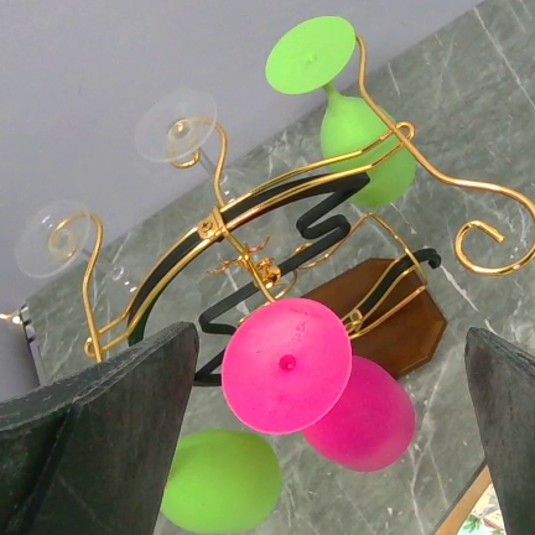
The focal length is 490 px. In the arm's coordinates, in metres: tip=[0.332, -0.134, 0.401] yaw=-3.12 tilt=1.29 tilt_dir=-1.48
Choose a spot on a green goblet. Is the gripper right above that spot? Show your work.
Green goblet: at (308, 56)
Going straight down, the gripper lands at: (413, 429)
Offset right in the picture ≈ -0.051 m
Offset up in the picture ≈ 0.258 m
Picture right, in the arm's axes = (cos(yaw), sin(yaw)) = (cos(-3.12), sin(-3.12)) = (-1.000, -0.022)
Picture up, in the arm's axes = (-sin(yaw), cos(yaw)) = (0.022, -1.000)
Move = offset right × picture right + offset up × picture up = -0.051 × (-1.000, -0.022) + 0.258 × (0.022, -1.000) = (0.057, -0.257) m
Goal = tip + move = (0.332, -0.134) + (0.057, -0.257) = (0.389, -0.391) m
Distance to move = √(0.057² + (-0.257)²) = 0.263 m
Lined up (within 0.02 m)? 0.263 ≥ 0.02, so no
